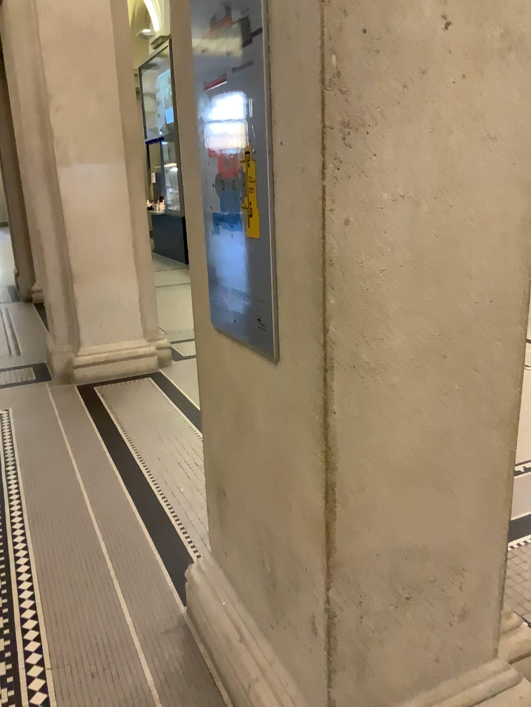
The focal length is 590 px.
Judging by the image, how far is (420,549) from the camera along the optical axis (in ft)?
4.63

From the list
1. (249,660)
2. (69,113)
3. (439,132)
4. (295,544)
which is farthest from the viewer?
(69,113)

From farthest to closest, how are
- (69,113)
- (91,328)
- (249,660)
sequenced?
(91,328) > (69,113) > (249,660)

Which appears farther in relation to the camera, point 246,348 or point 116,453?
point 116,453

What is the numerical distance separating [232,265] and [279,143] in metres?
0.39

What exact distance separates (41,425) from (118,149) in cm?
237

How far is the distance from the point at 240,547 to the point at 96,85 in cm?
399

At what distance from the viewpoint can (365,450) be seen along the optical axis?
4.17 feet

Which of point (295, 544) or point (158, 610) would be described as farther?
point (158, 610)

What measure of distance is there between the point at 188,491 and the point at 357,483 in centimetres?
198

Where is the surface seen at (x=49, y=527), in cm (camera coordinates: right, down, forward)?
(-103, 88, 284)

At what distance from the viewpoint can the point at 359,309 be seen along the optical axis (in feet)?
3.87

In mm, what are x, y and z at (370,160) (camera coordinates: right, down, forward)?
(200, -350, 1111)

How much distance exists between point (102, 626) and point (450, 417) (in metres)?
1.59

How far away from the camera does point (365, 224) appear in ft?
3.74

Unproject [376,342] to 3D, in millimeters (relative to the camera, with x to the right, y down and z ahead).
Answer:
(231, -7, 1217)

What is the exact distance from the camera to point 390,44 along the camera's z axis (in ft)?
3.51

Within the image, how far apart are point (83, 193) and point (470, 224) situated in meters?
4.04

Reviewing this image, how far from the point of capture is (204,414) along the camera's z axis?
190 centimetres

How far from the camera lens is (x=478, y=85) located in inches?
46.0

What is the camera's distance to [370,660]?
1434 mm

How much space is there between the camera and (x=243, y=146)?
4.44 ft

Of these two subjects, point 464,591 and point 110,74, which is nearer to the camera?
point 464,591
